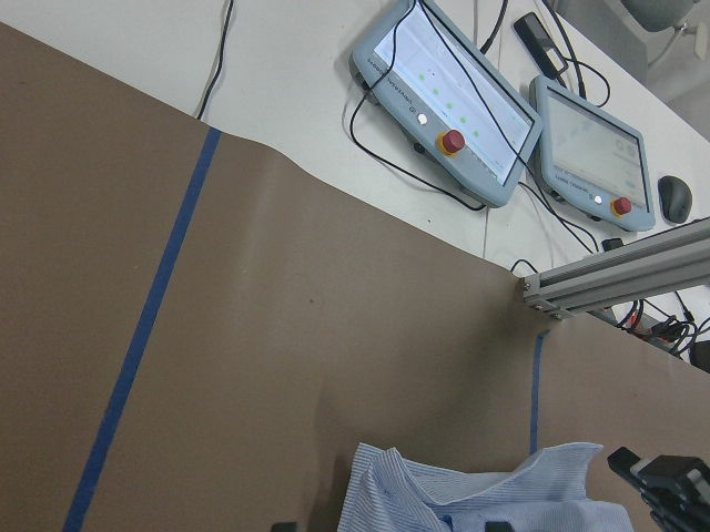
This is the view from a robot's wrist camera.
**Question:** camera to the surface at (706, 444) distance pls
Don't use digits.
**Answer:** seven hundred four millimetres

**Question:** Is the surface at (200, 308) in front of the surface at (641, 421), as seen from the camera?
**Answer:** yes

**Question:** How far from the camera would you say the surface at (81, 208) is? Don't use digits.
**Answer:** three hundred sixty-one millimetres

